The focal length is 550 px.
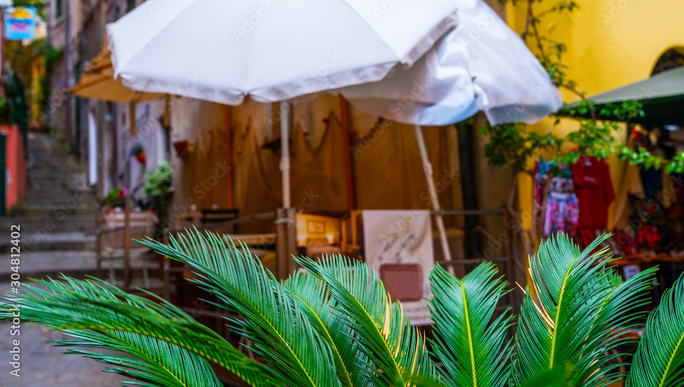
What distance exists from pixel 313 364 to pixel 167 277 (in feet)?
10.4

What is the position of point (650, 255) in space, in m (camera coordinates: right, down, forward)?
(2.49, 0.50, 4.42)

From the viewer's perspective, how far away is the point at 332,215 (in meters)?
3.66

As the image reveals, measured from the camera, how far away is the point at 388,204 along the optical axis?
5953mm

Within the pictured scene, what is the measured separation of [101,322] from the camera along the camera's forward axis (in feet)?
4.42

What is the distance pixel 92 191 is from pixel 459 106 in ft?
48.1

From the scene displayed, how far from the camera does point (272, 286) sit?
1718 millimetres

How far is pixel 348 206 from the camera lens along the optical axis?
6547 millimetres

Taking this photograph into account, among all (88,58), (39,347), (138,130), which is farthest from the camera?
(88,58)

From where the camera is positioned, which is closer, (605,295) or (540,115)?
(605,295)

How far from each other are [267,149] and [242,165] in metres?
1.00

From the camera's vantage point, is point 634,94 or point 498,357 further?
point 634,94

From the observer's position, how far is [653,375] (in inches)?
66.6

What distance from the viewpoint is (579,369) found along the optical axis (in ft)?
5.58

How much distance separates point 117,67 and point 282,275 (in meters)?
1.65

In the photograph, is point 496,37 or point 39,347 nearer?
point 496,37

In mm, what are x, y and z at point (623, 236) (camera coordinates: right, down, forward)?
(2406, 371, 4695)

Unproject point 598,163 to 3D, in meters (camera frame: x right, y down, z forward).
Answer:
(2.06, -0.24, 4.41)

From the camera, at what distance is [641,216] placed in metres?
4.75

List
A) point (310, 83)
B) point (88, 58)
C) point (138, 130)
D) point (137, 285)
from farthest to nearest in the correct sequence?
1. point (88, 58)
2. point (138, 130)
3. point (137, 285)
4. point (310, 83)

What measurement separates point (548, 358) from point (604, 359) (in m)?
0.18

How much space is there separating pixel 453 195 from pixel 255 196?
13.6ft

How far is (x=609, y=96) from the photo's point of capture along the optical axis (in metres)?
3.81
